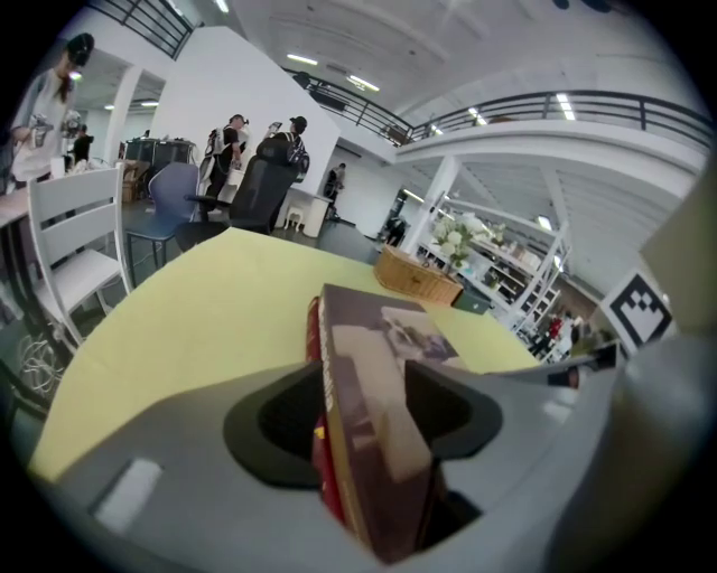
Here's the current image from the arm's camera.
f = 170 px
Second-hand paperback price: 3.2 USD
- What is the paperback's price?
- The second-hand paperback costs 3.2 USD.
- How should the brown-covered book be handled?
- Grip it firmly but gently so the cover doesn't bend or slip.
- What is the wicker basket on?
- the yellow tabletop
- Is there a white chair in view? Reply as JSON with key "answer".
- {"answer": "yes"}
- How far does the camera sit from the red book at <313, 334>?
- 177 millimeters
